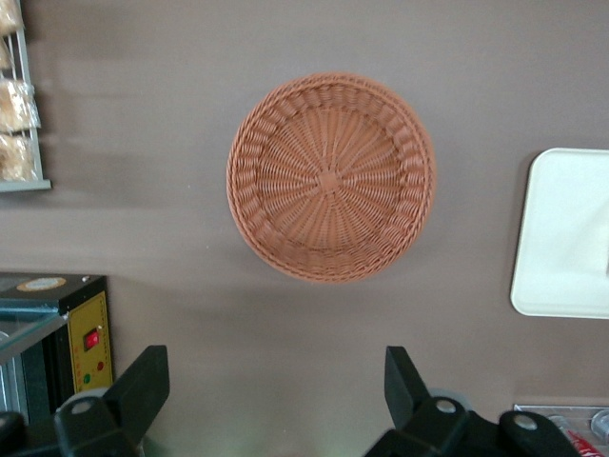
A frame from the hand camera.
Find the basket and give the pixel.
(330, 177)
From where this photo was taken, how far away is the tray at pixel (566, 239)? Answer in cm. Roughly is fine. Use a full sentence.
The camera is separated from the tray at pixel (566, 239) by 58 centimetres.
